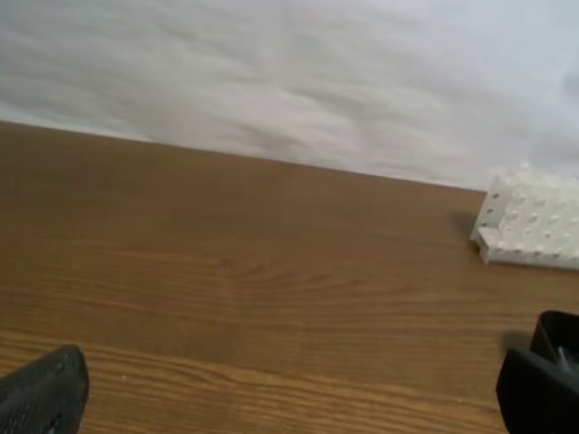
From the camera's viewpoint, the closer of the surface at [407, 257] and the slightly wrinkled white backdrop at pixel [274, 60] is the surface at [407, 257].
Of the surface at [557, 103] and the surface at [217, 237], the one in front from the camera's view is the surface at [217, 237].
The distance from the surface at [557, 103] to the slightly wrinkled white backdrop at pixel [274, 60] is 0.38 m.
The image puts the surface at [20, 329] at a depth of 0.31 m.
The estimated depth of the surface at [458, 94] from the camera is 0.56 m.
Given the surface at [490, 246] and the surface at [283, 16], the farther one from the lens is the surface at [283, 16].
